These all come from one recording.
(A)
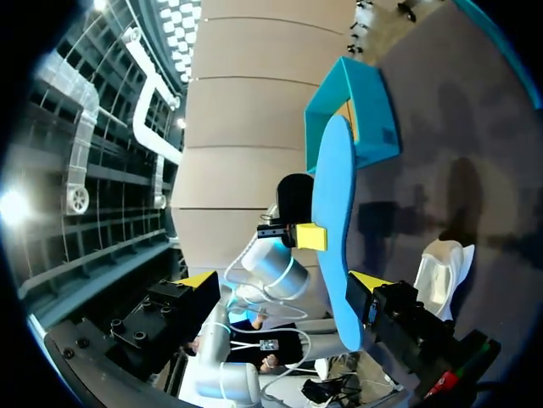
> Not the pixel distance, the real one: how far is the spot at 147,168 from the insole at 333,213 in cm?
652 cm or so.
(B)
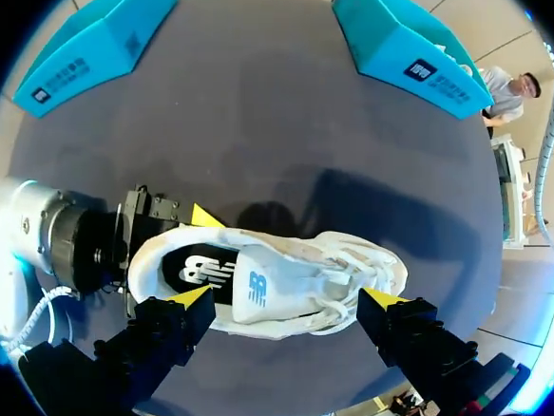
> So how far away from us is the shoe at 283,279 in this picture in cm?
I'd estimate 15 cm.
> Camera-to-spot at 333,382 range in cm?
It's roughly 22 cm from the lens.
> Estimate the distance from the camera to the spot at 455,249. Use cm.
Estimated at 29 cm.
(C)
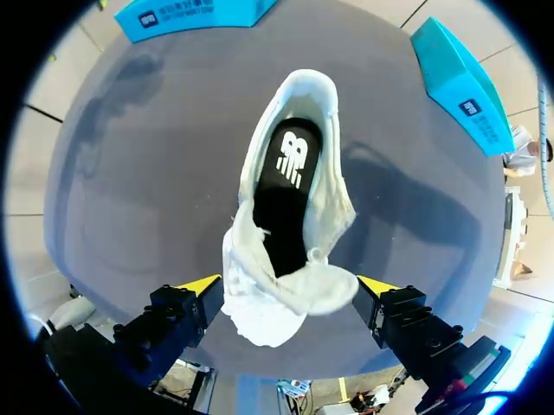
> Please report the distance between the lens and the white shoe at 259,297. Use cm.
I'd say 15 cm.
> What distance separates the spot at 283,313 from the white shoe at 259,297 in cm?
approx 3 cm
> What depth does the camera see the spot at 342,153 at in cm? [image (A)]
14 cm or so.
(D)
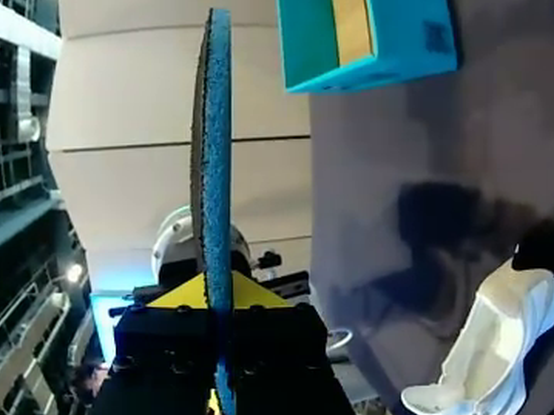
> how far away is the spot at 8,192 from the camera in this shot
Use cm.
Somewhere near 454 cm.
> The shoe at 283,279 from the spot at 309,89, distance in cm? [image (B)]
About 27 cm, straight-line.
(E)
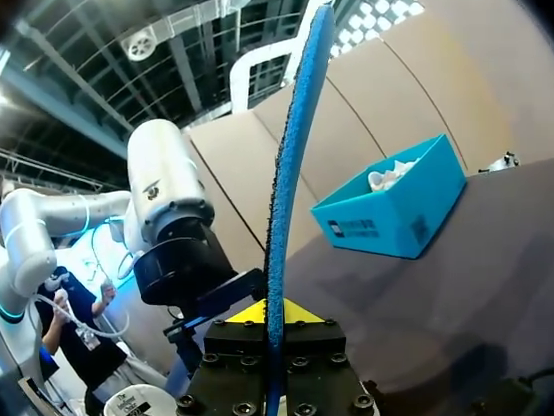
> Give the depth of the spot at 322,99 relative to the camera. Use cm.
The spot at 322,99 sits about 181 cm away.
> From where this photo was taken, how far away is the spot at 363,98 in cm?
Around 172 cm.
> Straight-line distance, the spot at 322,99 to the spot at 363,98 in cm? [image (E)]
That's roughly 40 cm.
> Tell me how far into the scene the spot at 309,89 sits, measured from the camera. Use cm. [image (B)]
I'd say 26 cm.
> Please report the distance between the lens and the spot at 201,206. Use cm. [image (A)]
Looks like 152 cm.
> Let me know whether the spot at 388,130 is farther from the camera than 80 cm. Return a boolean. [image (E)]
True
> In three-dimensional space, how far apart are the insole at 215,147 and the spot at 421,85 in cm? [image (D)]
Roughly 47 cm in a straight line.
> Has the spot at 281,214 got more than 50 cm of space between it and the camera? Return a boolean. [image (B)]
False
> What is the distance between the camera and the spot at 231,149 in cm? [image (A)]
About 180 cm from the camera.
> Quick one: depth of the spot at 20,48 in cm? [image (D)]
Somewhere near 369 cm.
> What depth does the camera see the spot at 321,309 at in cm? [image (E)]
The camera is 37 cm from the spot at 321,309.
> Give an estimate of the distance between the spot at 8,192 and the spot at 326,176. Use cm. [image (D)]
About 626 cm, straight-line.
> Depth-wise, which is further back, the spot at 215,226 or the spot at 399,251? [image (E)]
Looks like the spot at 215,226.
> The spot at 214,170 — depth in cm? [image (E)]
Maybe 158 cm.
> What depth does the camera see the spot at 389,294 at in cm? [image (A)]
Around 7 cm.
